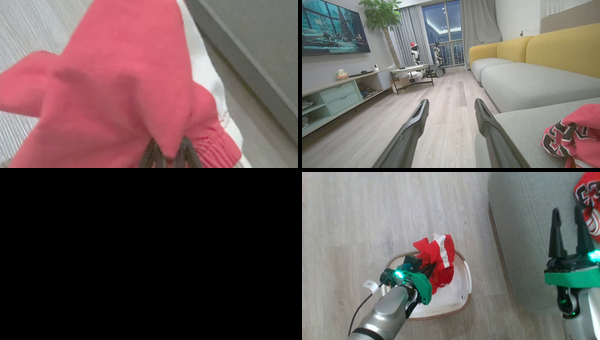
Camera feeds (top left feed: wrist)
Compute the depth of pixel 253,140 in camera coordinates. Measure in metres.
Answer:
It's 0.477 m away.
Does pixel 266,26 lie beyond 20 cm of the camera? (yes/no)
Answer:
yes
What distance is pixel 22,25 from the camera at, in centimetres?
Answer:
54.2 cm from the camera.
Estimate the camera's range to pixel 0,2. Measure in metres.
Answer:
Estimated at 0.562 m.
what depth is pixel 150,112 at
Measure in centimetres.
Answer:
The camera is 8.9 cm from pixel 150,112.
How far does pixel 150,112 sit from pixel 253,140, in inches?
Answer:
Roughly 17.5 in.
